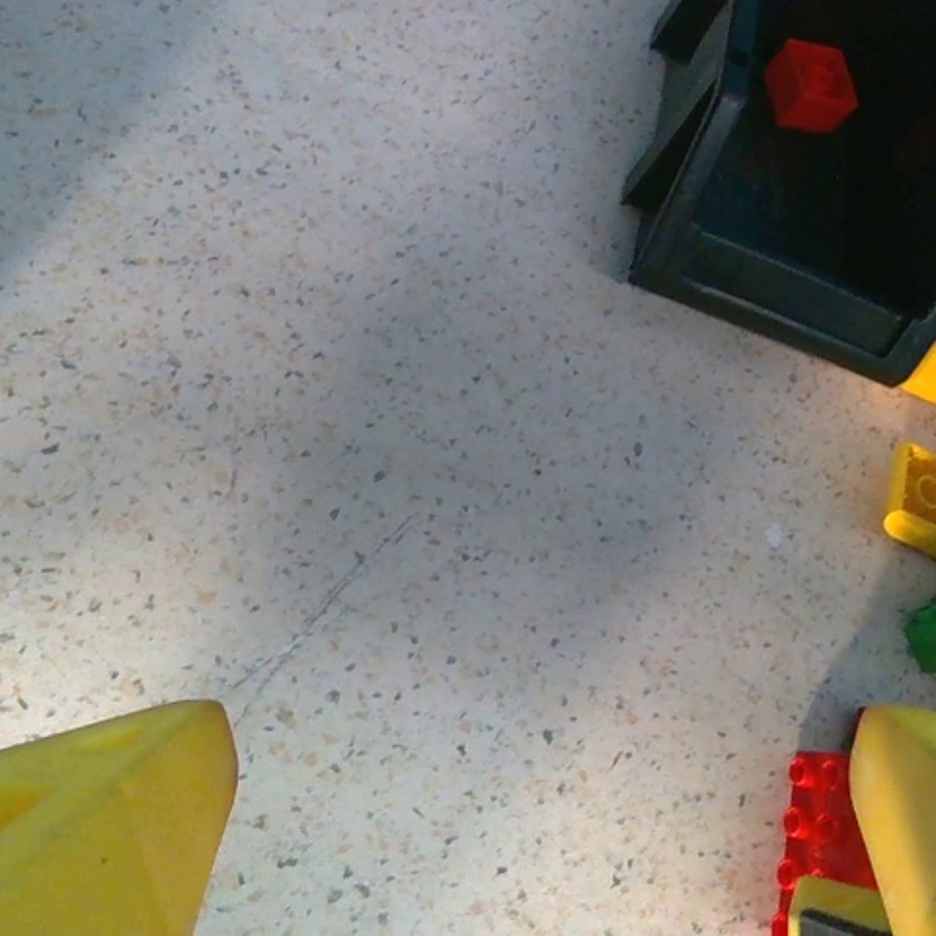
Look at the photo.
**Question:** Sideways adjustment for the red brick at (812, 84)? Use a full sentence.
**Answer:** Measured left/right from the fingertips, the red brick at (812, 84) sits 12.0 cm right.

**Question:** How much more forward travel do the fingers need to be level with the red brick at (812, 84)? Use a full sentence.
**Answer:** The along-axis distance from the fingertips to the red brick at (812, 84) works out to 31.7 cm.

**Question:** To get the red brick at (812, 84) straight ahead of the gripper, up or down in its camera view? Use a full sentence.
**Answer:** To point straight at the red brick at (812, 84), the robot's hand shifts in its camera picture up.

